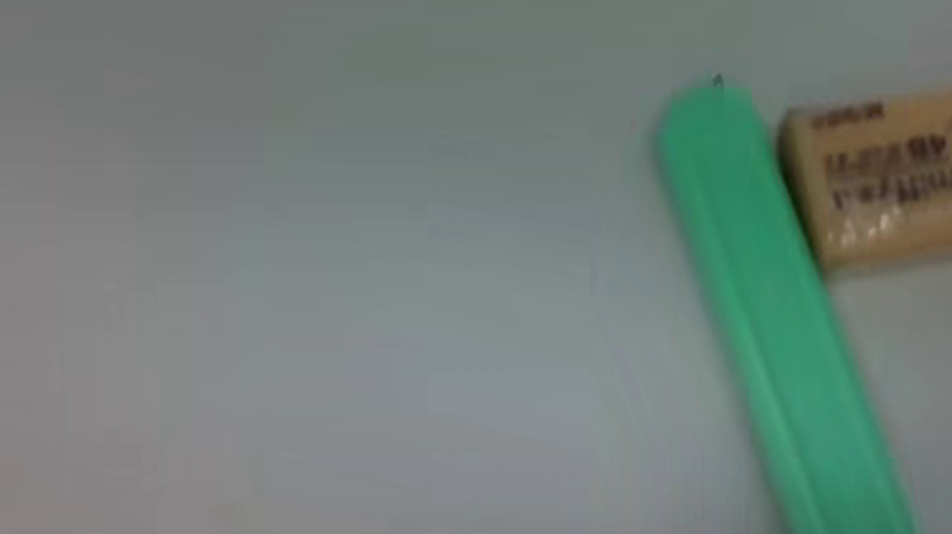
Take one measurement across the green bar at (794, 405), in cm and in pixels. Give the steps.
Physical size ≈ 1.4 cm
Edges: (754, 421), (858, 382)
Apparent size = sqrt((858 - 754)^2 + (421 - 382)^2) = 111 px
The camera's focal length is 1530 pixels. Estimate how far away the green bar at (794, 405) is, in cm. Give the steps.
Depth = focal length * physical size / apparent size = 1530 * 1.4 / 111 = 19.3 cm
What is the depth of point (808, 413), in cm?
19.7
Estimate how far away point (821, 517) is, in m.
0.194
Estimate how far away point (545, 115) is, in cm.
21.7
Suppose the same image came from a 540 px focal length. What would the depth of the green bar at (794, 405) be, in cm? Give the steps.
Depth = focal length * physical size / apparent size = 540 * 1.4 / 111 = 6.8 cm
